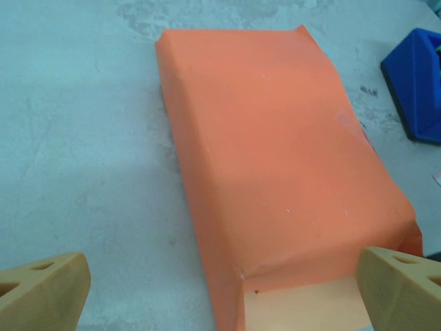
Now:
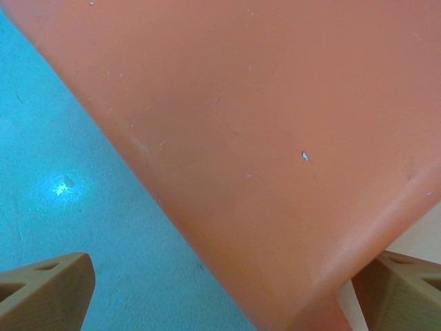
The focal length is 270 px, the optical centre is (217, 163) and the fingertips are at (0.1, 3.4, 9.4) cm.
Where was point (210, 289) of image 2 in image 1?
[171, 259]
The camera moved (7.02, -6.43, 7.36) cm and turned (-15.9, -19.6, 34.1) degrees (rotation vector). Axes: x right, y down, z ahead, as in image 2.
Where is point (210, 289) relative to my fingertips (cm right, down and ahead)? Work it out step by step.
Same point in image 1: (171, 259)
Lens distortion: small
With the camera's turn undone = (171, 259) rotated by (15.9, 19.6, -34.1) degrees = (298, 167)
Disparity in y = 167 - 289 = -122 px
Pixels from centre = 167 - 163 = 4 px
Depth = (focal length · move down - pixels from centre · move ahead) / disparity = (270 · (-6.43) - 4 · 7.36) / (-122) = (-1736.1 - 29.44) / (-122) = -1765.54 / (-122) = 14.5 cm
Right of the camera = (x - centre x) · depth / focal length = (210 - 217) · 14.5 / 270 = -0.4 cm
Down from the camera = (y - centre y) · depth / focal length = (289 - 163) · 14.5 / 270 = 6.8 cm
From the fingertips = (right, down, depth) - fingertips = (-0.4, 6.8, 14.5) - (0.1, 3.4, 9.4) = (-0.5, 3.4, 5.1) cm
If I closed now, would that point be between the fingertips? no
